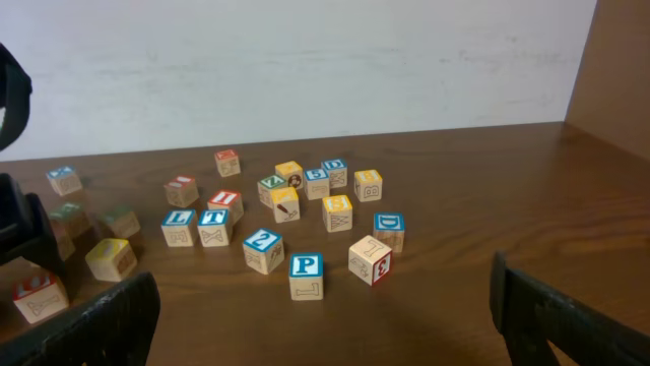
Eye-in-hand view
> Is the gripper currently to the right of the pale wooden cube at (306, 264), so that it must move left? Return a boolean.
True
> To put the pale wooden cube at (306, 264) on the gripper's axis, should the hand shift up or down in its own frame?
Down.
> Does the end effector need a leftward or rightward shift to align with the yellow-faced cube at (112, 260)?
Left.
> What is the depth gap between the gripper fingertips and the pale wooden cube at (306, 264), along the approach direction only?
17.0 centimetres.
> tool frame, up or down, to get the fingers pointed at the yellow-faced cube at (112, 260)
Down.
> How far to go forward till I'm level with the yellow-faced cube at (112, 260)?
18.0 centimetres.
